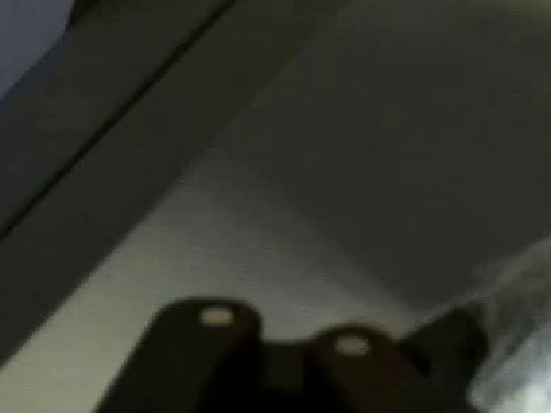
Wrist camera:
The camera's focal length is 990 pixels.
* **the spot at pixel (46, 279) depth (from camera):** 30.0 centimeters
* **the spot at pixel (77, 228) z-depth:** 30.3 centimeters
* **farther item, the spot at pixel (12, 151) vs the spot at pixel (159, 398):** the spot at pixel (12, 151)
